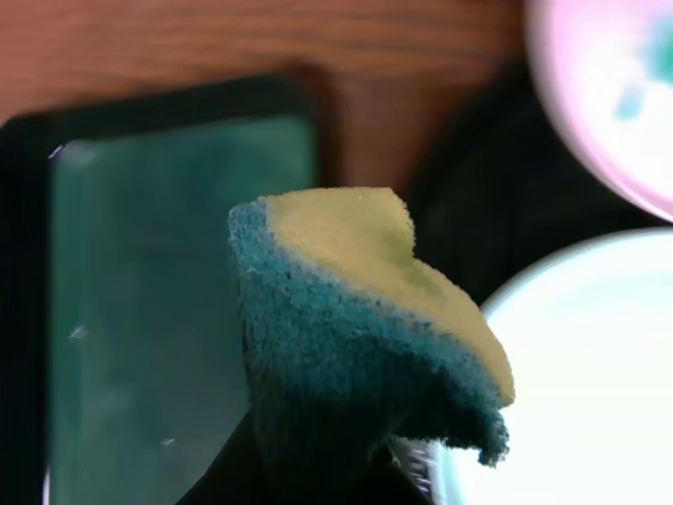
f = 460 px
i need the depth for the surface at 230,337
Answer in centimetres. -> The surface at 230,337 lies at roughly 23.9 cm from the camera.
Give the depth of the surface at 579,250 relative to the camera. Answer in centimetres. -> From where the picture was taken, the surface at 579,250 is about 20.4 cm away.
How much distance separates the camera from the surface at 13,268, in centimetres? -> Relative to the camera, the surface at 13,268 sits at a depth of 23.9 cm.
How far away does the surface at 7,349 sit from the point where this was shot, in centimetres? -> In this image, the depth of the surface at 7,349 is roughly 23.6 cm.
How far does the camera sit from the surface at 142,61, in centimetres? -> The surface at 142,61 is at a depth of 26.1 cm.
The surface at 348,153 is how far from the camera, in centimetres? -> The surface at 348,153 appears at a camera distance of 23.3 cm.
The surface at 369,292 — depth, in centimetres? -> The distance between the lens and the surface at 369,292 is 6.1 cm.
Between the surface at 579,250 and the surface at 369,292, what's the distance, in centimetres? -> The distance of the surface at 579,250 from the surface at 369,292 is about 17.5 cm.
